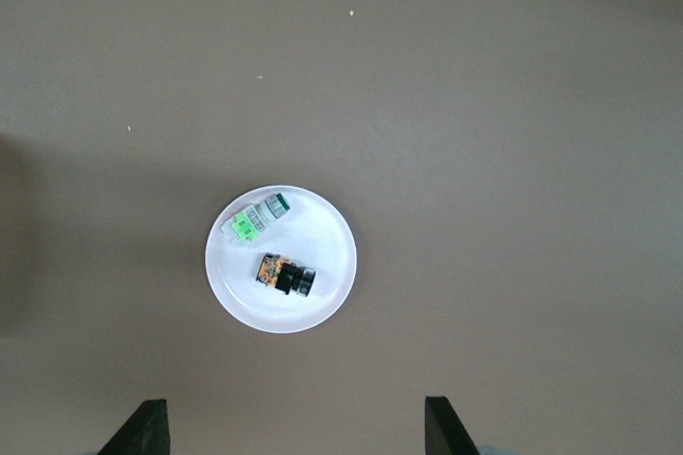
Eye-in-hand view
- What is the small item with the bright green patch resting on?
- It is resting on a white plate.
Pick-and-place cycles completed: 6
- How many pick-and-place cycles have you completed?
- 6 cycles
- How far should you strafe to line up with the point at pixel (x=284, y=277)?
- 1.3 inches to the left.
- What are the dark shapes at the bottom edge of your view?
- Gripper fingertips
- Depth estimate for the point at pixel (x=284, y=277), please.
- Approx. 20.6 inches.
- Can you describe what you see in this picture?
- I see a plain greyish-brown surface with a round white plate holding two small objects, and two dark gripper fingertips at the bottom edge.
